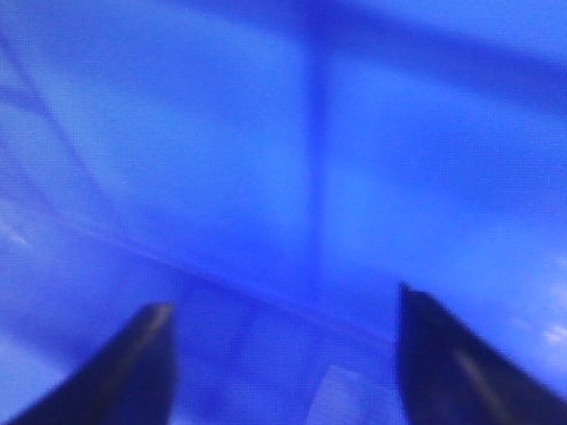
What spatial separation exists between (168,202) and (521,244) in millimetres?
83

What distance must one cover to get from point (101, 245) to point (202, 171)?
0.275ft

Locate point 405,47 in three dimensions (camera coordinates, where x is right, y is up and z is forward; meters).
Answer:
(0.015, 0.020, 0.071)

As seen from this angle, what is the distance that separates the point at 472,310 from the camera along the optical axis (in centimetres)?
12.9

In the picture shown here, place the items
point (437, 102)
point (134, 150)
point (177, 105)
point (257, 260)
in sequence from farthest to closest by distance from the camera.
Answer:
point (257, 260) → point (134, 150) → point (177, 105) → point (437, 102)

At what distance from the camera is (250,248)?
14.9cm

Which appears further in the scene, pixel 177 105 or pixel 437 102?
pixel 177 105

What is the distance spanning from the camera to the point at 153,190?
142 millimetres

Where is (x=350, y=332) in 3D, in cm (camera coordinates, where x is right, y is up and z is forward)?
(2.0, -3.6, 17.4)

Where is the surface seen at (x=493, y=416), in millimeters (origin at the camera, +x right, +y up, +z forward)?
(26, -25, 74)

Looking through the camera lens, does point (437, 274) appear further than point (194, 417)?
No

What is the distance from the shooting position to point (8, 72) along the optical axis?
0.119 meters

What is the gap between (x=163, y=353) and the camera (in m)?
0.104

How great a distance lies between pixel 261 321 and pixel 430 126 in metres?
0.112

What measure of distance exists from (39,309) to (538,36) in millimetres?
168

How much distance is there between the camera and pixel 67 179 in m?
0.159

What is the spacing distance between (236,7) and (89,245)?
5.32 inches

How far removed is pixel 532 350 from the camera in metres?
0.134

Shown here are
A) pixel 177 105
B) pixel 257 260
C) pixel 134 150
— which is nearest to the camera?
pixel 177 105

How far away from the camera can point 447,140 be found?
83mm

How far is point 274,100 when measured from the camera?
9.1 centimetres

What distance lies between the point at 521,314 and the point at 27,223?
15.6 cm

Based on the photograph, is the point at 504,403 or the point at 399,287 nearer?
the point at 504,403
